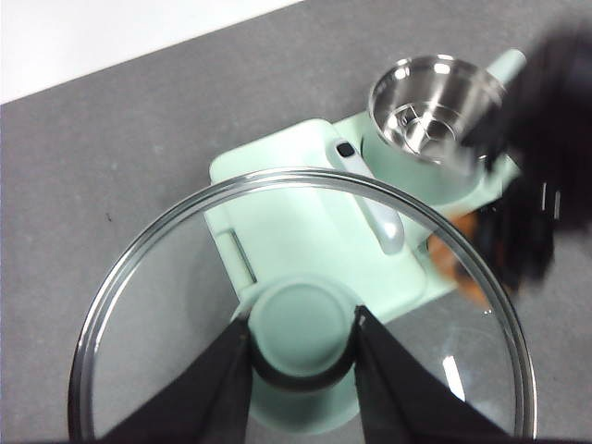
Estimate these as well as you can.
farther from lens, the lid seen at (148, 305) or pixel (147, 143) = pixel (147, 143)
pixel (202, 210) depth from viewpoint (inches) = 6.9
pixel (20, 266) distance to camera (inches) = 21.1
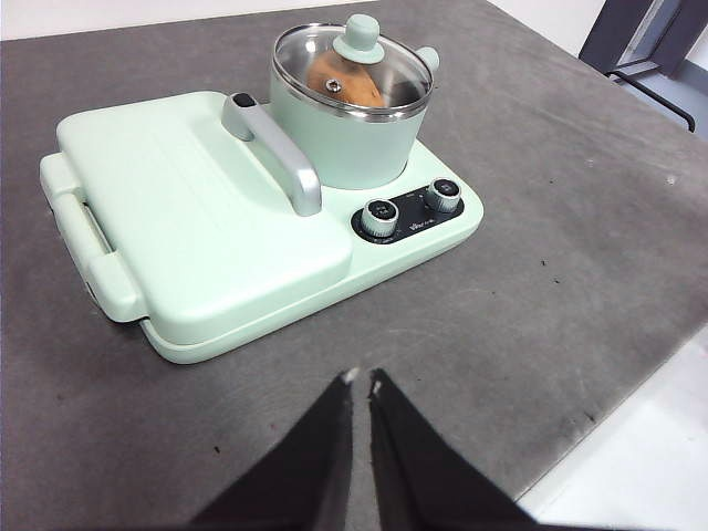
farther from lens, pixel (688, 272) or the flat griddle cover seen at (194, 210) = pixel (688, 272)
pixel (357, 395) depth from viewpoint (inches) = 16.6
pixel (491, 330) distance to camera (inches) = 19.5
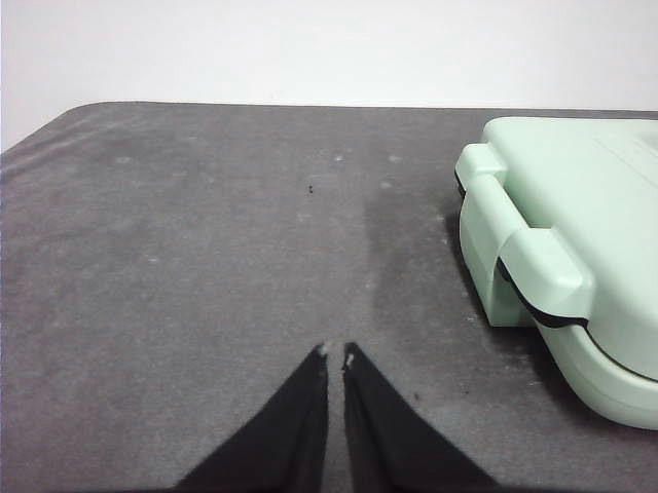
farther from lens, the bare dark-grey desk seen at (185, 257) or the mint-green appliance seen at (560, 237) = bare dark-grey desk
pixel (211, 108) depth from viewpoint (inches) = 26.6
pixel (610, 130) distance to camera (inches) = 14.0
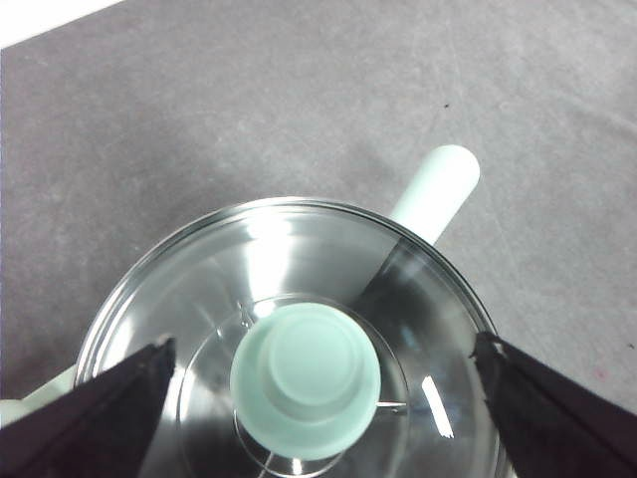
farther from lens, the knob seen at (306, 378) or pixel (471, 99) = pixel (471, 99)
pixel (130, 110) depth from viewpoint (inches) = 15.5
pixel (325, 103) distance to camera (inches) = 16.5
